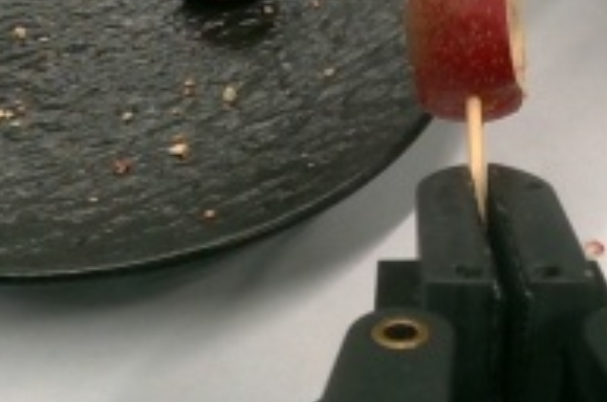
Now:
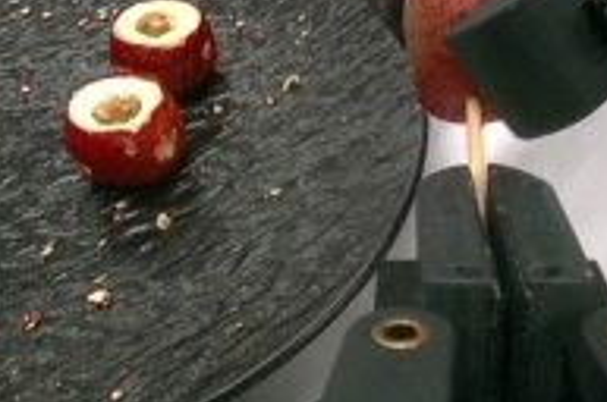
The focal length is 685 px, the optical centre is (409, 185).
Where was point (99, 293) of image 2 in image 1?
[178, 147]
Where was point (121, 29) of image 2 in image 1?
out of view
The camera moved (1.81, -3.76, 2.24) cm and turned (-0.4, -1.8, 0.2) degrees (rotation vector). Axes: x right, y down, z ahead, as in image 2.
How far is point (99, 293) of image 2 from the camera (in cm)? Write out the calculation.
In image 1: (178, 147)
Lens distortion: small
Without the rotation = (178, 147) rotated by (0.4, 1.8, -0.2) degrees = (201, 143)
Shift in y = 143 - 293 = -150 px
Pixels from centre = 143 - 185 = -42 px
Depth = (focal length * move down - pixels from centre * move ahead) / shift = (685 * (-3.76) - (-42) * 2.24) / (-150) = (-2575.6 - (-94.08)) / (-150) = -2481.52 / (-150) = 16.5 cm
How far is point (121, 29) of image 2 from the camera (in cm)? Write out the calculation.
In image 1: out of view, so can't triangulate
Depth by eye: about 20.4 cm
